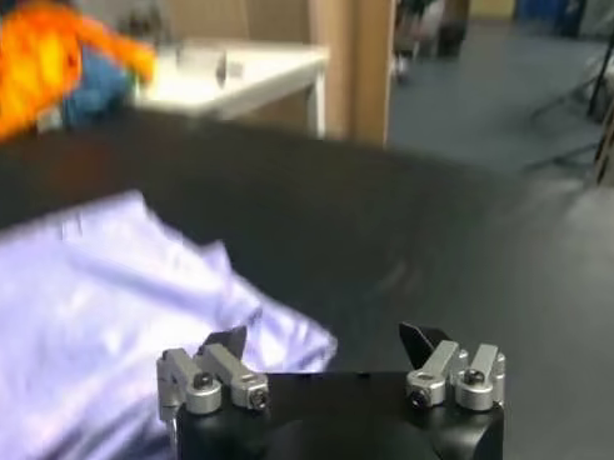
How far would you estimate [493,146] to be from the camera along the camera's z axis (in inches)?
86.55

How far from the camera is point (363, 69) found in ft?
7.324

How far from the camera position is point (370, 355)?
243 millimetres

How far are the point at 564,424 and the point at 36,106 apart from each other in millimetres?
596

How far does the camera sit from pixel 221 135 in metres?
0.479

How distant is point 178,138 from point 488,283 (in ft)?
1.197

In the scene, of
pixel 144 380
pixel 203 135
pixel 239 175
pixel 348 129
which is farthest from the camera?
pixel 348 129

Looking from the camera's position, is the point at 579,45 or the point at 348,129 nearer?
the point at 348,129

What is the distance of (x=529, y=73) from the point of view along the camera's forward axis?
317.9 cm

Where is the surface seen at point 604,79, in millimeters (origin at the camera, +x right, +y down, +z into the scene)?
(1939, -980, 2683)

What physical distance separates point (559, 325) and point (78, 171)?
0.443m

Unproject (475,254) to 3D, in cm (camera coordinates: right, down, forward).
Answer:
(12.8, 1.9, 31.3)

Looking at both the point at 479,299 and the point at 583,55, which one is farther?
the point at 583,55

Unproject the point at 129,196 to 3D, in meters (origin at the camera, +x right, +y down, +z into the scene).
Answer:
(-0.164, -0.030, 0.380)

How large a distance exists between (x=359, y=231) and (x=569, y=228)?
17.3cm

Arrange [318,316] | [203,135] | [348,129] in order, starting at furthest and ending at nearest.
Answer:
[348,129], [203,135], [318,316]

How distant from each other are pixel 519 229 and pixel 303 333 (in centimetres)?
21.1

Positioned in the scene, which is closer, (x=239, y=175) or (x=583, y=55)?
(x=239, y=175)

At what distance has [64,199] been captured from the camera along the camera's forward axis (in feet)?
1.245

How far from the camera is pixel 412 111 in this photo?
2608 mm

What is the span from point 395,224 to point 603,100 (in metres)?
3.114

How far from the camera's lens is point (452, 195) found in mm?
376

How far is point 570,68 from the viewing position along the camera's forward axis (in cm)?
326.9
